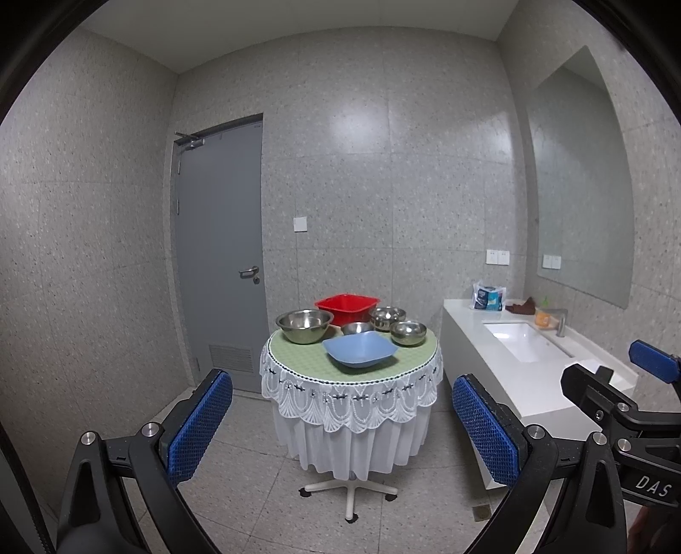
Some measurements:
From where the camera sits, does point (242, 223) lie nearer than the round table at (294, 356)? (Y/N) N
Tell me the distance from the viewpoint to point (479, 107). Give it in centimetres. 129.8 centimetres
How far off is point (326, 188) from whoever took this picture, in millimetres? 1617 millimetres
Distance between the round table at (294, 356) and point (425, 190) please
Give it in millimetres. 1318 millimetres
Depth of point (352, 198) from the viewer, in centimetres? 161.3 centimetres
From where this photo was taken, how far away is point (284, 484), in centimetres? 111.4 centimetres
